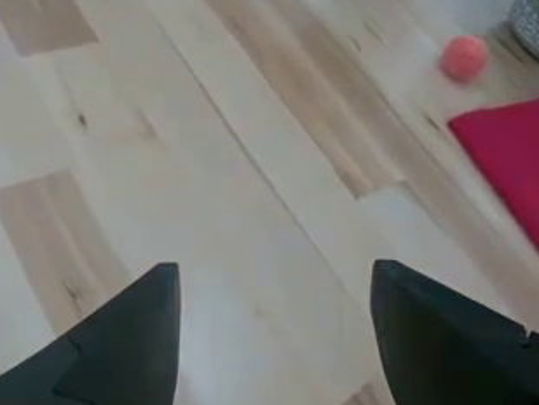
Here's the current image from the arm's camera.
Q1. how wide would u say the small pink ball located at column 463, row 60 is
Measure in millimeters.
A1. 31 millimeters

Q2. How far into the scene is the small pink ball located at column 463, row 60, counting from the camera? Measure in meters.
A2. 0.410 meters

